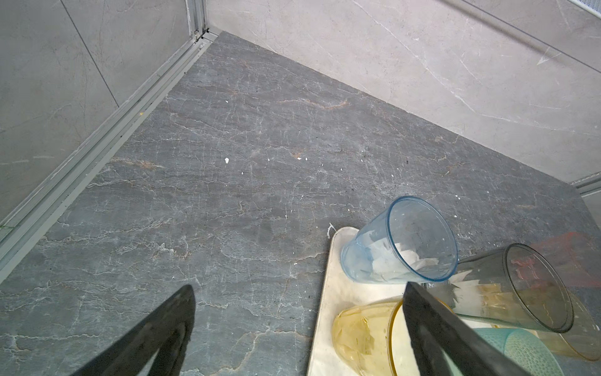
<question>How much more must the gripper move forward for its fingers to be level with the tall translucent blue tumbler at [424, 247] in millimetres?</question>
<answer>around 129 millimeters</answer>
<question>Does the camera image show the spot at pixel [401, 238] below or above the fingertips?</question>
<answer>above</answer>
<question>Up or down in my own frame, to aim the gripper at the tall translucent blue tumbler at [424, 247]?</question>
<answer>down</answer>
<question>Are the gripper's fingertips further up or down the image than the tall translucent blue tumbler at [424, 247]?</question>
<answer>down</answer>
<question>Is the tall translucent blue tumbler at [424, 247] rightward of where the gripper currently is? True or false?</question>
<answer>true</answer>
